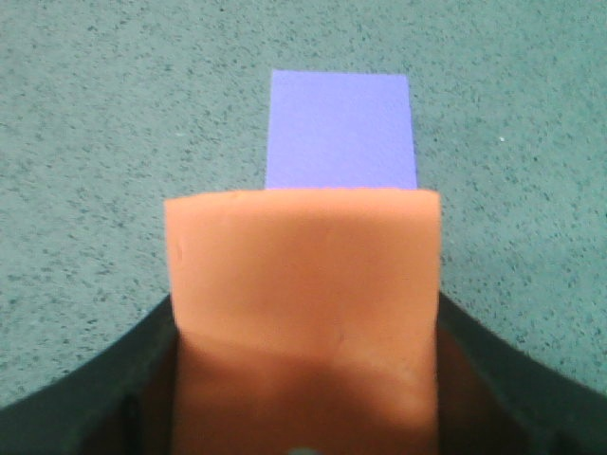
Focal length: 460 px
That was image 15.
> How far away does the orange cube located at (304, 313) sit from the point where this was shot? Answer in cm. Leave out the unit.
9.1
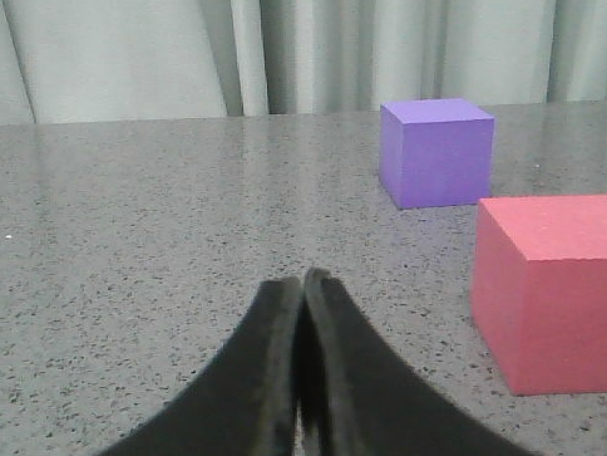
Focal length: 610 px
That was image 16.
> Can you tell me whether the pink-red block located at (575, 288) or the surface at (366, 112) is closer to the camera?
pink-red block located at (575, 288)
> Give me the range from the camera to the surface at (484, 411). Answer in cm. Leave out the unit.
23.9
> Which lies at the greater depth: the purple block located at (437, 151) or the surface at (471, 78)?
surface at (471, 78)
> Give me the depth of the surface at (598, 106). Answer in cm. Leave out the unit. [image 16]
65.3
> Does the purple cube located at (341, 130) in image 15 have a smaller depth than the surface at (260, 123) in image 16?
yes
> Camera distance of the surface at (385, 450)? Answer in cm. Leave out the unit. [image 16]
6.6
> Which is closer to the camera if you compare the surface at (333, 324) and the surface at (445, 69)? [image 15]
surface at (333, 324)
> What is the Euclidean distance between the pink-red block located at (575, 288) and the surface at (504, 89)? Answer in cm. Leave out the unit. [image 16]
49.2
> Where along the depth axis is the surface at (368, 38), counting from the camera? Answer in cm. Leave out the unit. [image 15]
29.6
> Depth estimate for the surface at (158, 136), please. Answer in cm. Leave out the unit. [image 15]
26.0
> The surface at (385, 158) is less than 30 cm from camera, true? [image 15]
yes
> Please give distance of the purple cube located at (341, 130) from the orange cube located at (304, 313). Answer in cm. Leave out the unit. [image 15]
11.7
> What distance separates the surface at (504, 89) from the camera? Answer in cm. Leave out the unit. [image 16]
67.0
